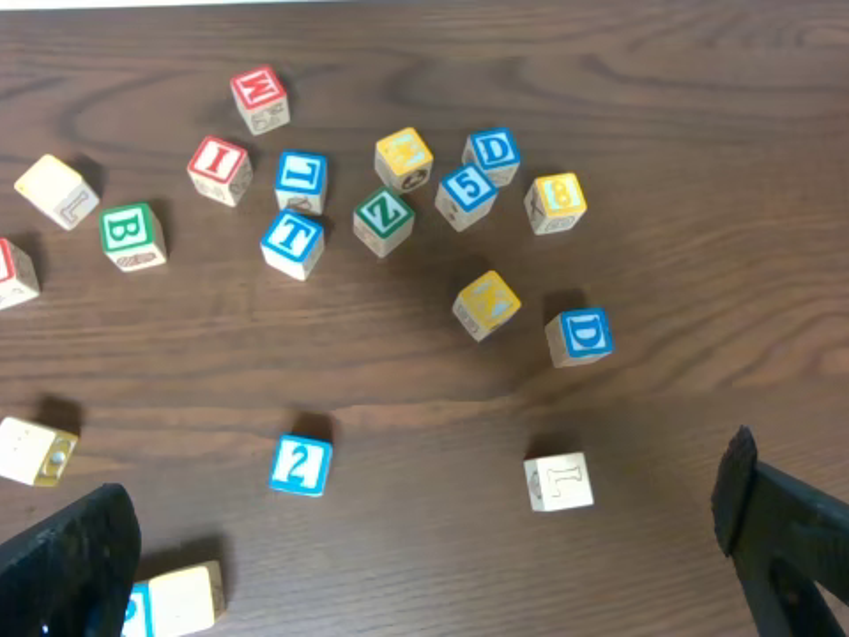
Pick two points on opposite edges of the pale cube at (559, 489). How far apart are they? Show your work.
Physical span: about 3.0 cm
Edges: (554, 456), (563, 508)
Apparent span = sqrt((563 - 554)^2 + (508 - 456)^2) = 53 px
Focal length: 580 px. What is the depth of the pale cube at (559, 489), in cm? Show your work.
Depth = focal length * physical span / apparent span = 580 * 3.0 / 53 = 32.8 cm
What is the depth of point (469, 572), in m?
0.344
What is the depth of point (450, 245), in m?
0.409
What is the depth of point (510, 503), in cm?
35.9
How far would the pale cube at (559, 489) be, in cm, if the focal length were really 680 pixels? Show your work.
Depth = focal length * physical span / apparent span = 680 * 3.0 / 53 = 38.5 cm
